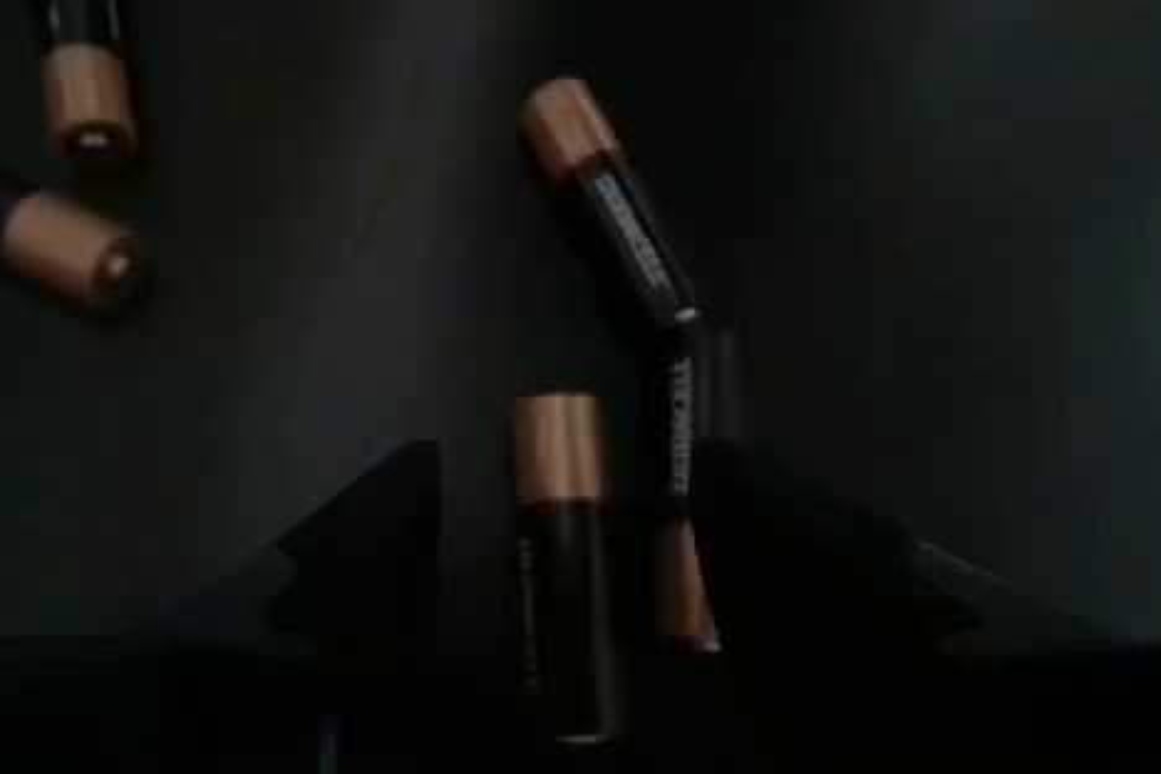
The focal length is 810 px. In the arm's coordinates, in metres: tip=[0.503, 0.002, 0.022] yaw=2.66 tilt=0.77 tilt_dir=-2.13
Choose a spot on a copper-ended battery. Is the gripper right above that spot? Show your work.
Copper-ended battery: pixel (561, 551)
Spot straight below the gripper: (549, 487)
Offset right in the picture: about 0.002 m
Offset up in the picture: about -0.009 m
Picture right, in the arm's axes = (cos(yaw), sin(yaw)) = (cos(2.66), sin(2.66)) = (-0.886, 0.463)
Picture up, in the arm's axes = (-sin(yaw), cos(yaw)) = (-0.463, -0.886)
Move = offset right * picture right + offset up * picture up = 0.002 * (-0.886, 0.463) + (-0.009) * (-0.463, -0.886) = (0.002, 0.009) m
New position = tip + move = (0.503, 0.002) + (0.002, 0.009) = (0.505, 0.011) m
Length of the move = sqrt(0.002^2 + 0.009^2) = 0.009 m
Lined up (within 0.02 m)? 0.009 < 0.02, so yes
